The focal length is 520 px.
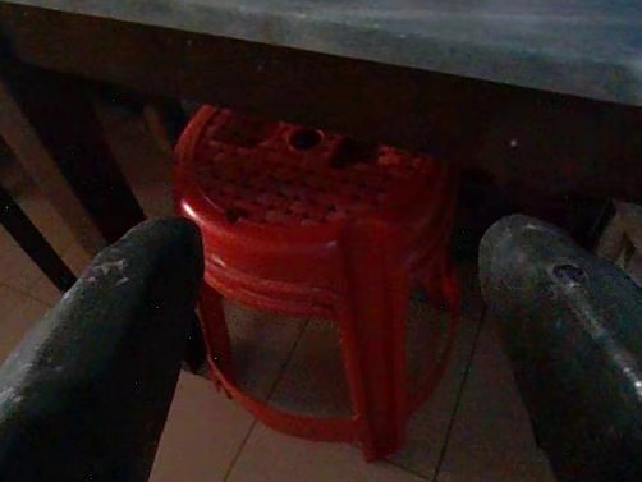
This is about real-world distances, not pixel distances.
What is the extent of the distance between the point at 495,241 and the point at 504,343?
1.8 cm

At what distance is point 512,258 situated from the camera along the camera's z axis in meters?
0.09

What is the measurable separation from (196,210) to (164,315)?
434 millimetres

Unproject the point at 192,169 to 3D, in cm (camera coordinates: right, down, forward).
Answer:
(-12.6, -7.0, 50.6)

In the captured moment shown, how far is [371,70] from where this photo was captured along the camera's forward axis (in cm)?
25.9

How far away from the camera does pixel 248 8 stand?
0.25m

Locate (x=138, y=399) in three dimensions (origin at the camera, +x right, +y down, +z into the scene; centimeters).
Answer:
(-2.4, 2.1, 7.0)

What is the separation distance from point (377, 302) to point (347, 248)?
78mm

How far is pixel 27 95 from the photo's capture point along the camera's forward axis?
440 mm

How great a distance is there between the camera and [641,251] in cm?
63.9

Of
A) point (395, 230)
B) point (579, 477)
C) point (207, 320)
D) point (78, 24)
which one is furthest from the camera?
point (207, 320)

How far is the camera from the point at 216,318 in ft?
2.41

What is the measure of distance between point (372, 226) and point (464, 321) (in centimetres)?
48.7

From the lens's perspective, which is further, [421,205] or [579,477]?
[421,205]

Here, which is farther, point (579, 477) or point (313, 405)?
point (313, 405)

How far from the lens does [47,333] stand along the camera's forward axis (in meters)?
0.06

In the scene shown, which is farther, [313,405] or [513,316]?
[313,405]

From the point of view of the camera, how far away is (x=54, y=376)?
59 millimetres

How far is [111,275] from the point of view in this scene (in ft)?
0.24

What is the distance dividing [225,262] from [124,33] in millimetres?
250

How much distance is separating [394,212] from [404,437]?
0.46 meters

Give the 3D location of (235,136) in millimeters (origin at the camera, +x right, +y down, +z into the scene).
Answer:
(-87, -107, 525)

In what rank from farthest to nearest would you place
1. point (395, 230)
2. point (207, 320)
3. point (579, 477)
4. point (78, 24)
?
point (207, 320), point (395, 230), point (78, 24), point (579, 477)
